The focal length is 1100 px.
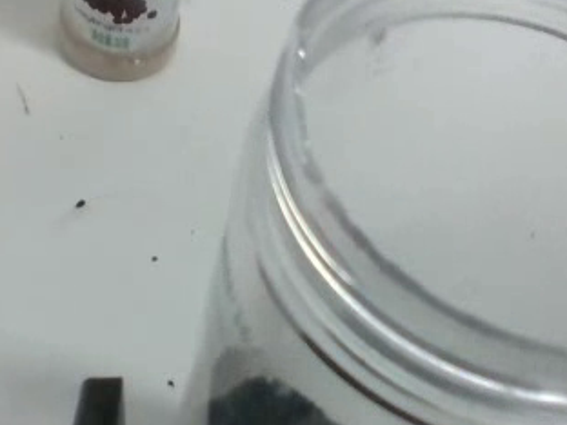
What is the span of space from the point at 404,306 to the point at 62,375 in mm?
188

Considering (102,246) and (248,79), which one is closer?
(102,246)

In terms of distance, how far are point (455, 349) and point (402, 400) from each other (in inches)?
0.42

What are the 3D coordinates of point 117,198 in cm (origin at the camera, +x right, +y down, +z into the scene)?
(-4.9, -0.4, 32.2)

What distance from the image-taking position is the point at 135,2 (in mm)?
320

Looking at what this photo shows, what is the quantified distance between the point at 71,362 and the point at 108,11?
105 millimetres

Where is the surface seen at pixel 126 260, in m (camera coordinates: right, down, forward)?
(-0.045, 0.014, 0.311)

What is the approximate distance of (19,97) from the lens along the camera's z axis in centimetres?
33.6

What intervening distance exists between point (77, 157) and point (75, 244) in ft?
0.101

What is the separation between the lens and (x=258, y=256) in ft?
0.430

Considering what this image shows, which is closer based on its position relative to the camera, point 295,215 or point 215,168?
point 295,215

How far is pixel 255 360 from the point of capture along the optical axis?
14.0 centimetres

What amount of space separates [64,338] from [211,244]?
0.173 feet

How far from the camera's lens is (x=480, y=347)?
116 millimetres

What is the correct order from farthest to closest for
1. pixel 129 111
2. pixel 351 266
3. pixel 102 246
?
pixel 129 111, pixel 102 246, pixel 351 266

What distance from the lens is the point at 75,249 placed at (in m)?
0.310

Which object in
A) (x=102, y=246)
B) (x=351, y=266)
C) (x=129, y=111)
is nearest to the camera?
(x=351, y=266)

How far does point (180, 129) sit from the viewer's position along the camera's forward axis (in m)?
0.341

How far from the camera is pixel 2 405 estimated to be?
0.917 feet

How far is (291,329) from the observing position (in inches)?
5.10

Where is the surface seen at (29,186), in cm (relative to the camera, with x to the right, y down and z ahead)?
(-7.4, -0.8, 31.9)
